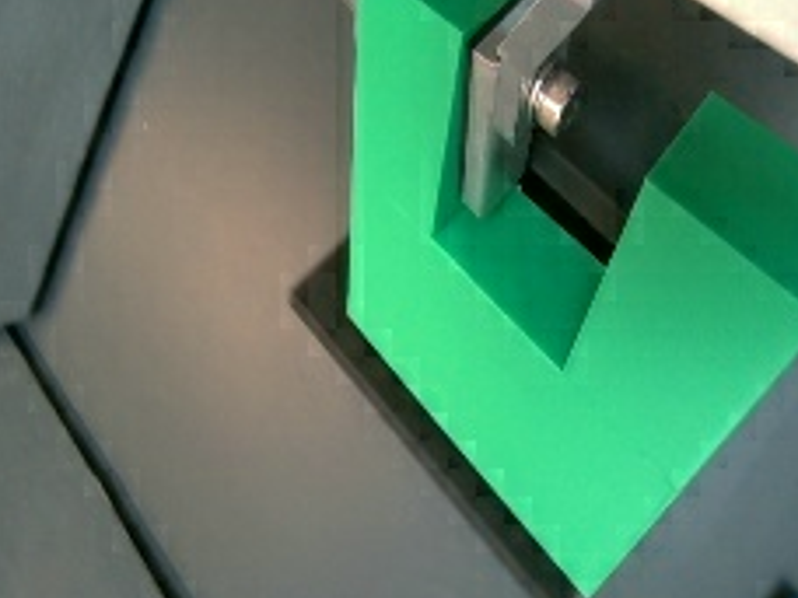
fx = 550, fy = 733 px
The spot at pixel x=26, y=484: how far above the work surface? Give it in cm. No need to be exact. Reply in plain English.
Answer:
Its height is 2cm.
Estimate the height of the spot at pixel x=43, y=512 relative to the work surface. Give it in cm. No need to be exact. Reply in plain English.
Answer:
Its height is 2cm.
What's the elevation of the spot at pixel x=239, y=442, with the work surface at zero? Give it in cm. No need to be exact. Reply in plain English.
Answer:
Its height is 0cm.
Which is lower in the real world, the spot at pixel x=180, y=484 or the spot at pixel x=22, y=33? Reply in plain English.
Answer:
The spot at pixel x=180, y=484 is lower.
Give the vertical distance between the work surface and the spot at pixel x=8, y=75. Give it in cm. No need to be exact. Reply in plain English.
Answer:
It's 3cm up.
